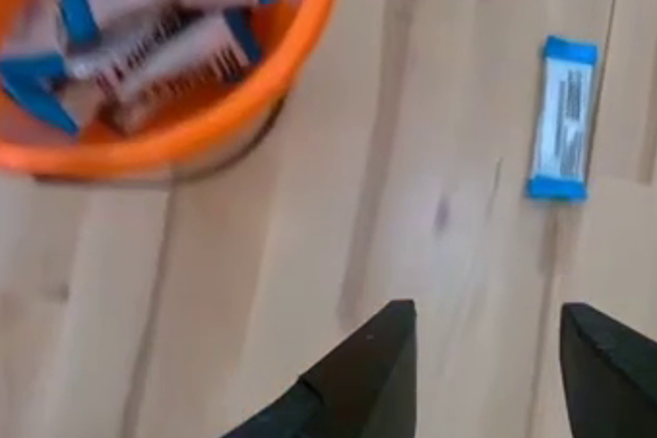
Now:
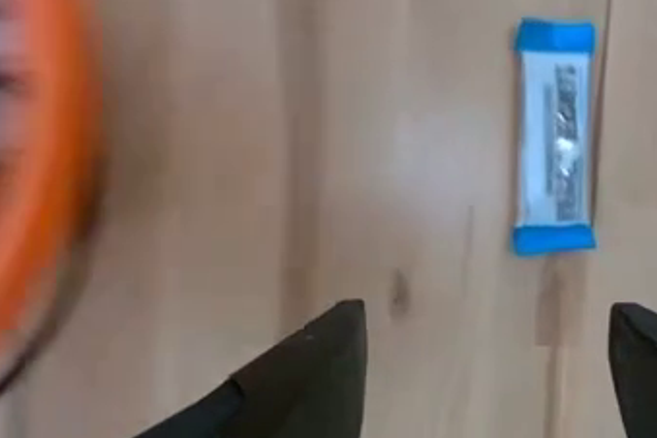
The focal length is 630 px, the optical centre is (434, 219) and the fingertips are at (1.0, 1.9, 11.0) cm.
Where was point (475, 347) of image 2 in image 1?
[492, 264]
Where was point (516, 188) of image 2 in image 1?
[534, 148]
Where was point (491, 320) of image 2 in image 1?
[505, 245]
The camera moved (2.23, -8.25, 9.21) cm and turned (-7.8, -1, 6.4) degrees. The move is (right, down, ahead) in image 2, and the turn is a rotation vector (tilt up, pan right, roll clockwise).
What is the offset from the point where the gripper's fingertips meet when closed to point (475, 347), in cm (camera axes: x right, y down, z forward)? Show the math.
Match in image 1: (492, 264)
Lens distortion: small
With the camera's turn undone = (492, 264) rotated by (7.8, 1, -6.4) degrees = (503, 171)
Parallax in y = 171 - 347 = -176 px
Pixels from centre = 171 - 219 = -48 px
Depth = (focal length * move down - pixels from centre * move ahead) / parallax = (630 * (-8.25) - (-48) * 9.21) / (-176) = (-5197.5 - (-442.08)) / (-176) = -4755.42 / (-176) = 27.0 cm
Right of the camera = (x - centre x) * depth / focal length = (475 - 434) * 27.0 / 630 = 1.8 cm
Down from the camera = (y - centre y) * depth / focal length = (347 - 219) * 27.0 / 630 = 5.5 cm
Offset = (right, down, depth) - fingertips = (1.8, 5.5, 27.0) - (1.0, 1.9, 11.0) = (0.8, 3.6, 16.0) cm
If I closed now, would that point be between the fingertips? no
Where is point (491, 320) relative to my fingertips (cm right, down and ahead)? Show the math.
Match in image 1: (505, 245)
Lens distortion: small
With the camera's turn undone = (505, 245) rotated by (7.8, 1, -6.4) degrees = (514, 150)
Parallax in y = 150 - 320 = -170 px
Pixels from centre = 150 - 219 = -69 px
Depth = (focal length * move down - pixels from centre * move ahead) / parallax = (630 * (-8.25) - (-69) * 9.21) / (-170) = (-5197.5 - (-635.49)) / (-170) = -4562.01 / (-170) = 26.8 cm
Right of the camera = (x - centre x) * depth / focal length = (491 - 434) * 26.8 / 630 = 2.4 cm
Down from the camera = (y - centre y) * depth / focal length = (320 - 219) * 26.8 / 630 = 4.3 cm
Offset = (right, down, depth) - fingertips = (2.4, 4.3, 26.8) - (1.0, 1.9, 11.0) = (1.4, 2.4, 15.8) cm
If I closed now, would that point be between the fingertips? no
